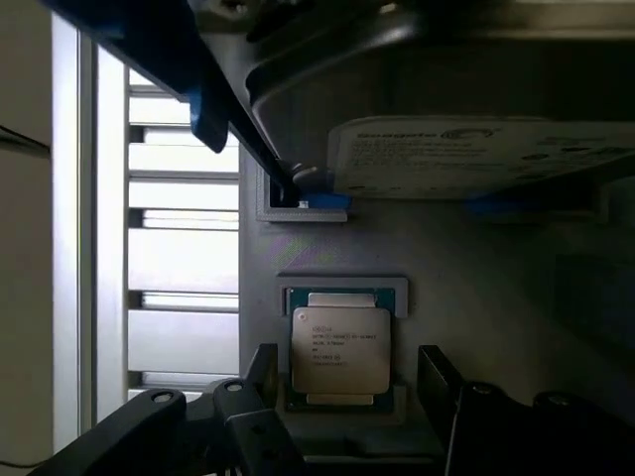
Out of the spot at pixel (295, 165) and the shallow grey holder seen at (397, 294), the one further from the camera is the shallow grey holder seen at (397, 294).
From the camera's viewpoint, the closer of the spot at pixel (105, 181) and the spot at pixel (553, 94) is the spot at pixel (553, 94).
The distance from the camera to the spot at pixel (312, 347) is 164mm.
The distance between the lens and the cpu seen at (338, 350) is 164mm.
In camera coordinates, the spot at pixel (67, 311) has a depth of 184mm.
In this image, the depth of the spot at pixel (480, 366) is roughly 177mm.
